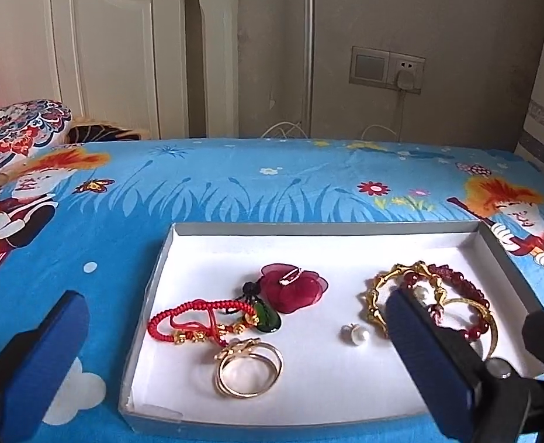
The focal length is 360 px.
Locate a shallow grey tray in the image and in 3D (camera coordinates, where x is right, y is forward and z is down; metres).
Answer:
(145, 323), at (-0.077, 0.209, 0.065)

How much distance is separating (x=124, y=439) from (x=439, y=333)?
181mm

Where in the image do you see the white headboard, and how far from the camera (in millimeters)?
(75, 30), 737 millimeters

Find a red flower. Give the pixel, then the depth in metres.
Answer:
(290, 287), 0.254 metres

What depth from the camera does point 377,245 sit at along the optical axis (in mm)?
306

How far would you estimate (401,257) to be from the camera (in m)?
0.30

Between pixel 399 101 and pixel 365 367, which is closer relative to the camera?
pixel 365 367

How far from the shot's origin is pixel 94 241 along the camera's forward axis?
311mm

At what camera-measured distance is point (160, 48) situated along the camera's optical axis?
0.75 m

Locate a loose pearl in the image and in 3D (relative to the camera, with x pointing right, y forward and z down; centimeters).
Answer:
(355, 336), at (6.0, 24.1, 8.1)

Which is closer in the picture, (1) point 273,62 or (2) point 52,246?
(2) point 52,246

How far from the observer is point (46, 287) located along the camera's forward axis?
257 mm

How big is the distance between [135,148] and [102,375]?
0.33 meters

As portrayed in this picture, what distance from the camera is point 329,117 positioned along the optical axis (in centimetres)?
82.8

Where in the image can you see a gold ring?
(248, 366)

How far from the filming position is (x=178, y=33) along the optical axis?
72.1cm

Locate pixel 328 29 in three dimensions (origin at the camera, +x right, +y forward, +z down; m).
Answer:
(0.133, 0.715, -0.421)

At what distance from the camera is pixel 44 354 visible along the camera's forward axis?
7.4 cm

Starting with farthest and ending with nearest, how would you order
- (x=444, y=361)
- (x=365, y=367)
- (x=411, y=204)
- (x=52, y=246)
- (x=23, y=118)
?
(x=23, y=118)
(x=411, y=204)
(x=52, y=246)
(x=365, y=367)
(x=444, y=361)

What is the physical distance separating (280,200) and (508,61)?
28.40 inches

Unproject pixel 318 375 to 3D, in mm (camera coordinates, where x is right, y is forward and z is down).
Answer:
(31, 216, 99)

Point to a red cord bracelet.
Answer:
[192,316]

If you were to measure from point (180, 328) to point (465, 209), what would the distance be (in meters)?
0.34
